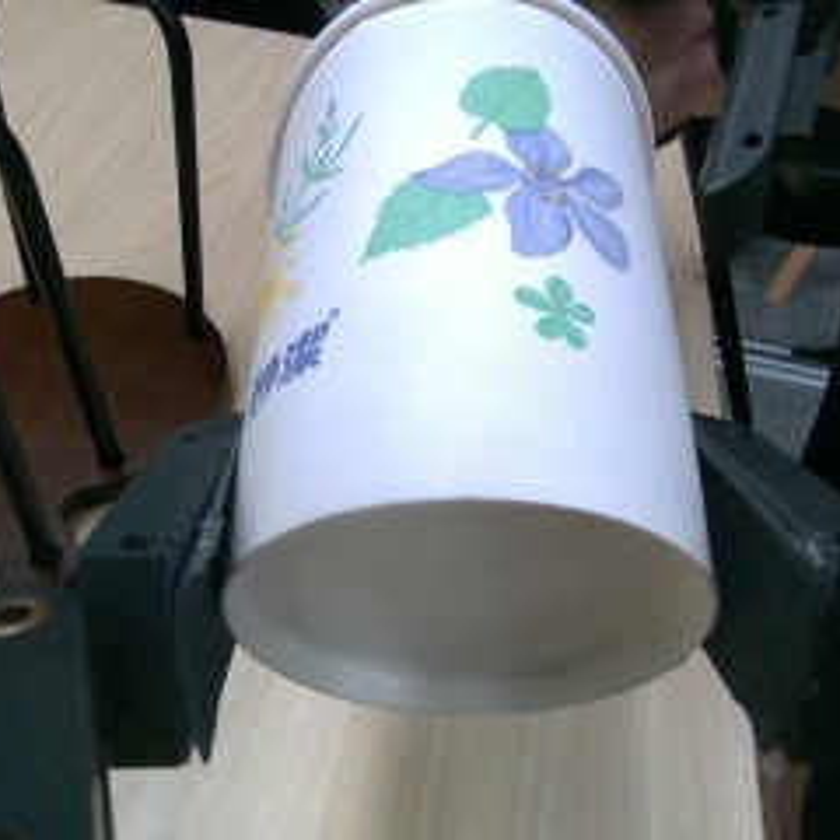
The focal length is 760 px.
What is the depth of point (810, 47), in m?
0.14
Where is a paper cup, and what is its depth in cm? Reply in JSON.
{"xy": [470, 575], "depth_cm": 6.9}
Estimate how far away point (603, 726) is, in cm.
20.4
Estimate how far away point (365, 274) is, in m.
0.07
